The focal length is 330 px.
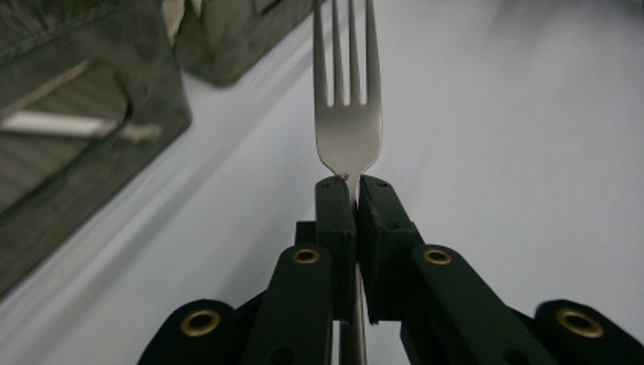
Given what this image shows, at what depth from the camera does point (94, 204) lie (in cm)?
15.0

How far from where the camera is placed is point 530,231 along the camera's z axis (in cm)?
17.0

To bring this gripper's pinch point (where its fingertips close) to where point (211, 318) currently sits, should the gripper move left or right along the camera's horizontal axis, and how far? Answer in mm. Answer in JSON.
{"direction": "left", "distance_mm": 28}

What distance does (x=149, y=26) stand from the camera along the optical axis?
0.136 meters

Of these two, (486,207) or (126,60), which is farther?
(486,207)

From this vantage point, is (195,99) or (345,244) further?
(195,99)

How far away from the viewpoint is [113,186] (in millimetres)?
155

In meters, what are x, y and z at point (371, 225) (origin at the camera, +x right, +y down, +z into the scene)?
(0.012, 0.011, 0.083)

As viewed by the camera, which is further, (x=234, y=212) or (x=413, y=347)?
(x=234, y=212)

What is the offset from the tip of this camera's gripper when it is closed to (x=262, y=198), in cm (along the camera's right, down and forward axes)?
(-4.0, 0.0, 5.4)

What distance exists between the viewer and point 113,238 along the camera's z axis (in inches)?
5.87

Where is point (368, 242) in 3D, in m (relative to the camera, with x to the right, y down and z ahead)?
(0.012, 0.015, 0.085)

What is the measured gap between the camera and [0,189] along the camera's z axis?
157mm

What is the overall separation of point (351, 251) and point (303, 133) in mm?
125

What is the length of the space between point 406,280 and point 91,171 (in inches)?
5.44

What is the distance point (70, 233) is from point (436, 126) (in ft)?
0.662

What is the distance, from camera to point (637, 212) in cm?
18.2

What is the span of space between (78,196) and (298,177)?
0.099 m

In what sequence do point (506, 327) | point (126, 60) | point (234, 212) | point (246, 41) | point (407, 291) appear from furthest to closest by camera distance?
1. point (246, 41)
2. point (234, 212)
3. point (126, 60)
4. point (407, 291)
5. point (506, 327)

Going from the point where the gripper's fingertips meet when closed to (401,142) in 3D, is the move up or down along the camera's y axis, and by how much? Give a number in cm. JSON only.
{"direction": "up", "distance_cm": 3.2}

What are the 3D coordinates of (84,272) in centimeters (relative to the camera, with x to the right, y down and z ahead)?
(-10.2, 3.9, 14.0)

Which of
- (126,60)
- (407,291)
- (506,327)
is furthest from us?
(126,60)

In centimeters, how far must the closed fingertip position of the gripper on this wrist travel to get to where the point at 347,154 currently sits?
2.0

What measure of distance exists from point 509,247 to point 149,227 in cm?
17.5

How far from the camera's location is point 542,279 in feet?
0.512

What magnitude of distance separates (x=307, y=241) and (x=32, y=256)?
0.125 metres

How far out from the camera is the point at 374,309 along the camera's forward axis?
8.1cm
